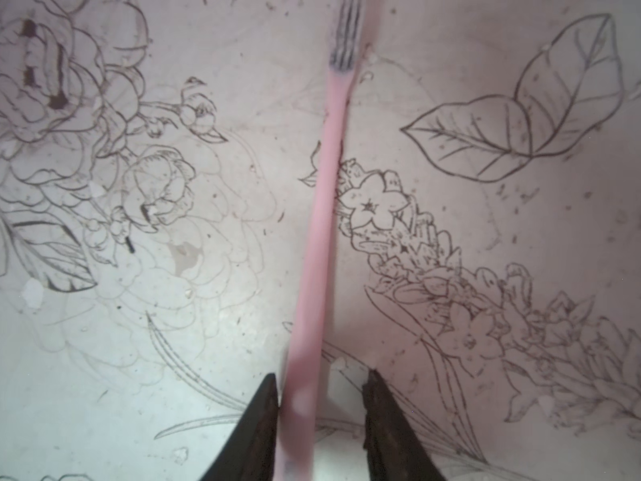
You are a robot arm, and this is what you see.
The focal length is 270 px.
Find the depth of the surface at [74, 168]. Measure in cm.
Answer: 10.8 cm
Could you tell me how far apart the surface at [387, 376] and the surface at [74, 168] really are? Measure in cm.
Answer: 14.2 cm
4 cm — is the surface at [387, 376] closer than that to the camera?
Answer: no
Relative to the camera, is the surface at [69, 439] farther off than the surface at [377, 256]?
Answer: yes
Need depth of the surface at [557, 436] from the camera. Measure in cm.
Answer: 9.1 cm
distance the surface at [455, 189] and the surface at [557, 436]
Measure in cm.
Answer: 8.4 cm
